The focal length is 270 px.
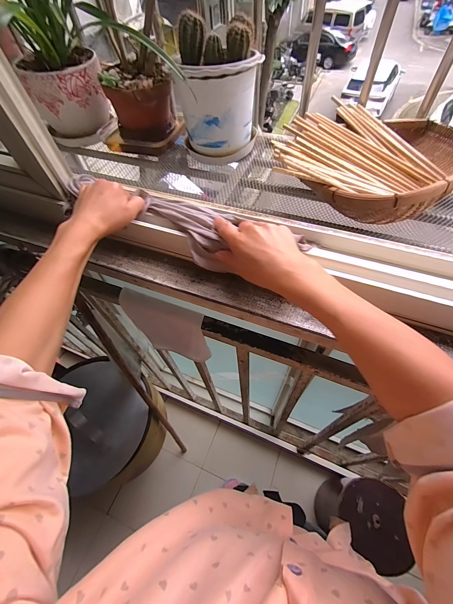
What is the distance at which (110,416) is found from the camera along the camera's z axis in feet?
2.92

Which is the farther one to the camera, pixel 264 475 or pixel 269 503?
pixel 264 475

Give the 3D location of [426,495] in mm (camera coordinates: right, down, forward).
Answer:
(152, 147, 203)

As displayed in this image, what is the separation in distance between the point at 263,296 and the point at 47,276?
25.7 cm

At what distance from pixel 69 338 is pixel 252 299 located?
1183mm

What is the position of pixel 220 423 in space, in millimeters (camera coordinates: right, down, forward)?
(-31, 583, 1286)

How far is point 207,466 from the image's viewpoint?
120.2 centimetres

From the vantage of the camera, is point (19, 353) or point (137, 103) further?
point (137, 103)

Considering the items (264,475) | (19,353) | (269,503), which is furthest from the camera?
(264,475)

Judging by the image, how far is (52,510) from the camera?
0.20 m

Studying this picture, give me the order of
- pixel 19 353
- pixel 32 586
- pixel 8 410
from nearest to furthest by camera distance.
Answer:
pixel 32 586, pixel 8 410, pixel 19 353

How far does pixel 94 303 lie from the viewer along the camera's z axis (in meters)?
0.63

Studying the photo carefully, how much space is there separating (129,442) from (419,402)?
854mm

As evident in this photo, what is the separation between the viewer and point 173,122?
0.67m

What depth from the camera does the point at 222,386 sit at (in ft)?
3.71

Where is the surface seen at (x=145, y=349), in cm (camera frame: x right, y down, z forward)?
(-29.3, 17.4, 96.8)

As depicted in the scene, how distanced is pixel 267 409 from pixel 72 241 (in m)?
1.13

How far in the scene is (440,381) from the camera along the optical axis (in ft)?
0.67

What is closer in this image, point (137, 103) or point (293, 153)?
point (293, 153)

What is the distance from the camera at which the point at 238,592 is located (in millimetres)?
206

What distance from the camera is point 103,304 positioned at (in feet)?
2.18

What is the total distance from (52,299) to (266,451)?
1.22m
